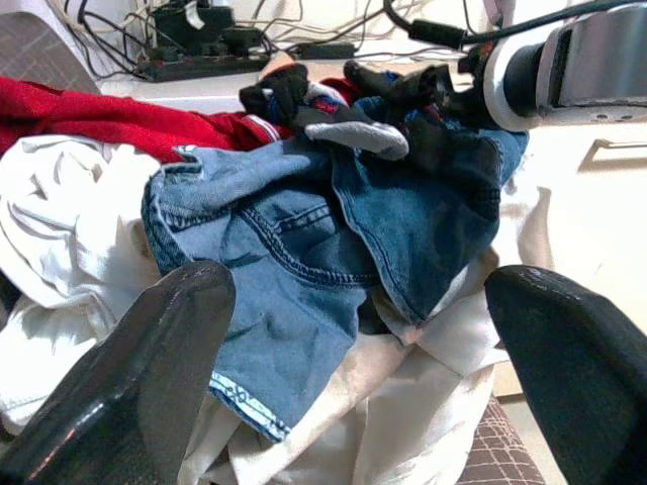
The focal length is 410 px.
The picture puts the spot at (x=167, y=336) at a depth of 0.067 m.
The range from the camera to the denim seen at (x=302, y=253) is 0.282 m.
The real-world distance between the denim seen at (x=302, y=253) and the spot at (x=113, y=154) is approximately 0.163 m.
